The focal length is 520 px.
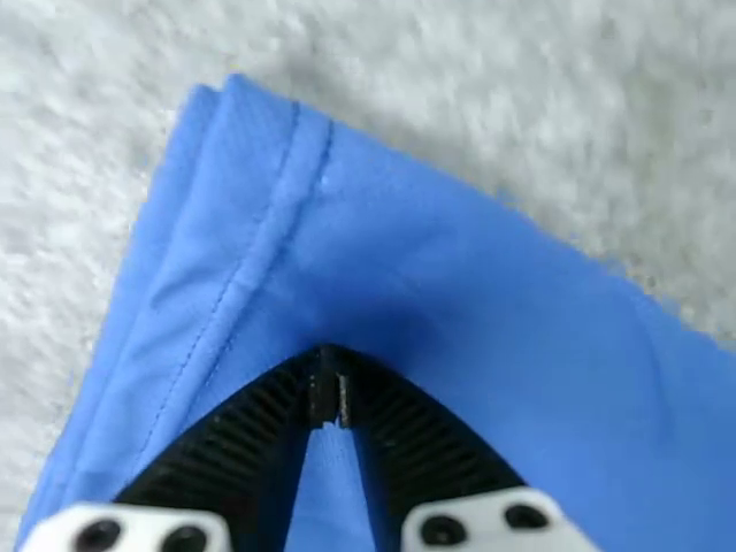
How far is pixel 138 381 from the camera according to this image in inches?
4.97

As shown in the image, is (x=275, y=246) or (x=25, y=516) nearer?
(x=275, y=246)

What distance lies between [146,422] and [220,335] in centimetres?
3.0

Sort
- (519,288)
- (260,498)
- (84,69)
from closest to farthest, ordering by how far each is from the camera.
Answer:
1. (260,498)
2. (84,69)
3. (519,288)

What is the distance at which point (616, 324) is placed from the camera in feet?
0.417

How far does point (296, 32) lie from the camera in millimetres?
103

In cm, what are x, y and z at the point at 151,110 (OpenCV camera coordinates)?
(-4.2, -3.3, 10.8)

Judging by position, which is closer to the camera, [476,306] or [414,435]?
[414,435]

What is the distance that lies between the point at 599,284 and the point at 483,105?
0.052 meters

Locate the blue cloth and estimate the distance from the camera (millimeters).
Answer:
[482,299], 126 millimeters

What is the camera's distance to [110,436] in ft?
0.428

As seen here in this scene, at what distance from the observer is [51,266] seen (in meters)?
0.121

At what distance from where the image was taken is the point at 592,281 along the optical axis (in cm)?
12.5

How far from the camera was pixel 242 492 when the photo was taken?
0.082 m

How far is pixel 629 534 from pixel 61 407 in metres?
0.157

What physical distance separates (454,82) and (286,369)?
0.071 m

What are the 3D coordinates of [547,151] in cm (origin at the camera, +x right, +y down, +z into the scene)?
(4.2, -2.6, 11.4)

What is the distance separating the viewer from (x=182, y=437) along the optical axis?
9.4 centimetres
